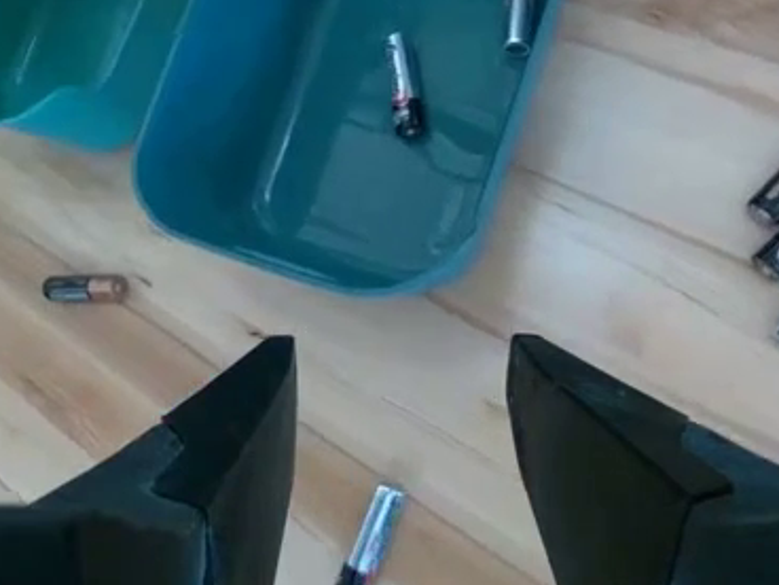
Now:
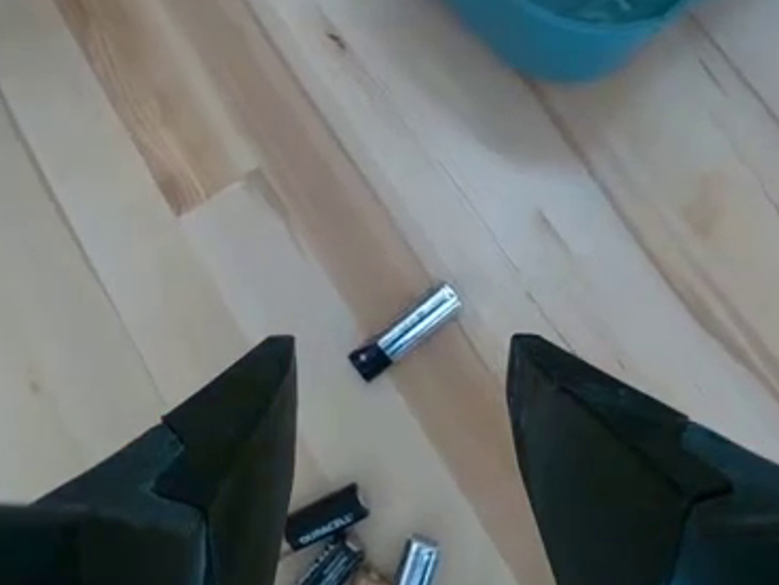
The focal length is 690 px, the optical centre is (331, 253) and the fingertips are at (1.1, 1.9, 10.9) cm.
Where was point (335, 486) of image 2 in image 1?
out of view
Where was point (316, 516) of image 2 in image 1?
out of view
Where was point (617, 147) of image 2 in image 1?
[521, 310]
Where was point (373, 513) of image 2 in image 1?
out of view
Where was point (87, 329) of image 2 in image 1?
out of view
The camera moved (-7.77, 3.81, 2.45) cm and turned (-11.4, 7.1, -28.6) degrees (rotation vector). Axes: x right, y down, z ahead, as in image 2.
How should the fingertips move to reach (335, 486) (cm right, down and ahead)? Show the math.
In image 1: out of view, so can't triangulate
Depth: about 27.5 cm
Right of the camera = (x - centre x) * depth / focal length = (335 - 331) * 27.5 / 690 = 0.2 cm
Down from the camera = (y - centre y) * depth / focal length = (486 - 253) * 27.5 / 690 = 9.3 cm
Offset = (right, down, depth) - fingertips = (0.2, 9.3, 27.5) - (1.1, 1.9, 10.9) = (-0.9, 7.4, 16.6) cm
Between the fingers? no
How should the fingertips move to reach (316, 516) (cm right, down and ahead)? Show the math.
In image 1: out of view, so can't triangulate
Depth: about 26.6 cm
Right of the camera = (x - centre x) * depth / focal length = (316 - 331) * 26.6 / 690 = -0.6 cm
Down from the camera = (y - centre y) * depth / focal length = (516 - 253) * 26.6 / 690 = 10.1 cm
Offset = (right, down, depth) - fingertips = (-0.6, 10.1, 26.6) - (1.1, 1.9, 10.9) = (-1.7, 8.2, 15.7) cm
Between the fingers? no
